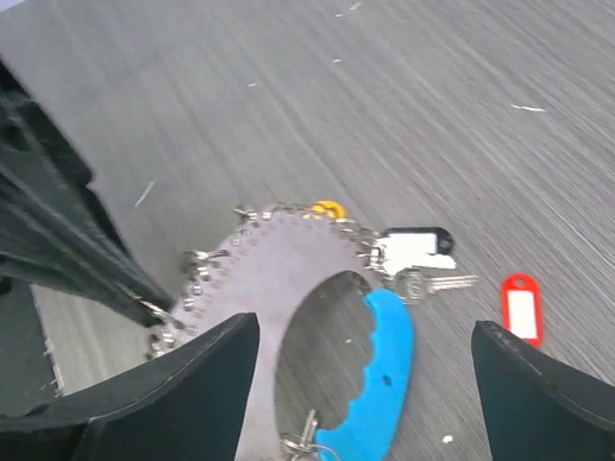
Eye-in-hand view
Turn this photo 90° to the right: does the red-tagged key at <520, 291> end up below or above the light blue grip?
Below
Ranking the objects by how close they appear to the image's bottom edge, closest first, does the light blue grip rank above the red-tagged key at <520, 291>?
Yes
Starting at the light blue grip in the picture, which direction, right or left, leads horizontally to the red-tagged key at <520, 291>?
Right
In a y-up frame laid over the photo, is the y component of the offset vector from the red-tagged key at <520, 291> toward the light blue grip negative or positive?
Negative
